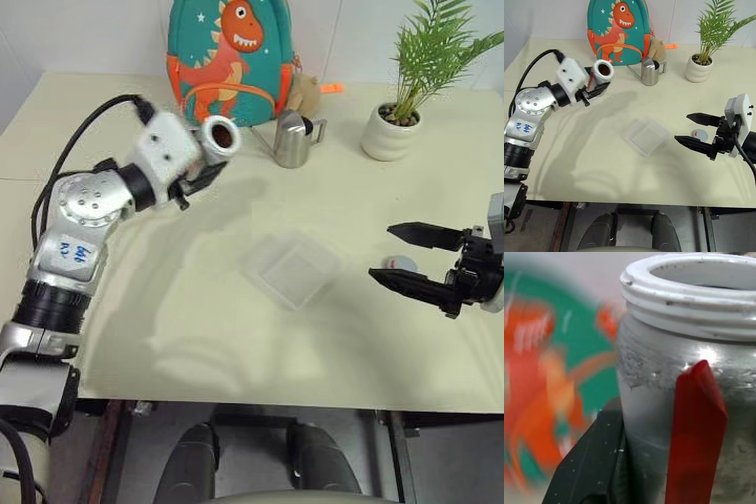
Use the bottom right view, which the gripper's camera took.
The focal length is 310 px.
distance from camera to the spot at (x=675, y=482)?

60 mm

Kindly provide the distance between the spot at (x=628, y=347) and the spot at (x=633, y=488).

33 mm

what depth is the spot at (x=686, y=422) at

55 mm

